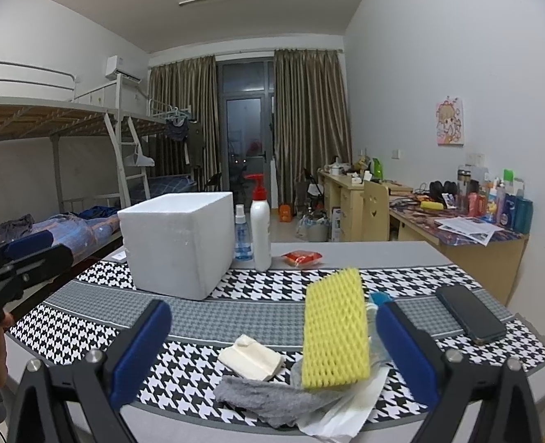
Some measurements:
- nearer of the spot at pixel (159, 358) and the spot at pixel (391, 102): The spot at pixel (159, 358)
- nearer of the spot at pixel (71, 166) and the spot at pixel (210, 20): The spot at pixel (71, 166)
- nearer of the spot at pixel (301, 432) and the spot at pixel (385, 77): The spot at pixel (301, 432)
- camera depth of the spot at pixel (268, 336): 0.33 metres
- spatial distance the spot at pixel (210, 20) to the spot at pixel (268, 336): 4.10 metres
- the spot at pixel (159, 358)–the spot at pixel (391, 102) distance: 2.65 metres
